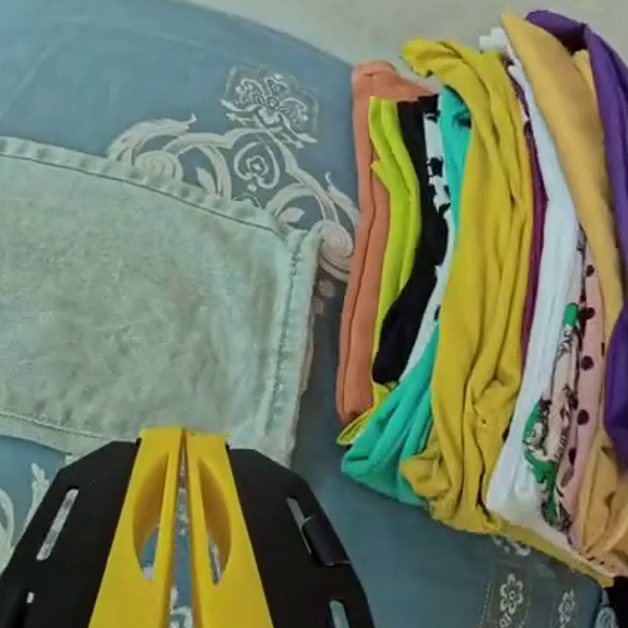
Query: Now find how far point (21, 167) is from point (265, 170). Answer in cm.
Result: 18.7 cm.
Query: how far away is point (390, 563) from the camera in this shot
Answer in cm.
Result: 24.6 cm.
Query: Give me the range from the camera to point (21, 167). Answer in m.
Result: 0.249 m.
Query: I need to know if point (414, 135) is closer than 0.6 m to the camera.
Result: Yes.
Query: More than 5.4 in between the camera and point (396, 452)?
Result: Yes.
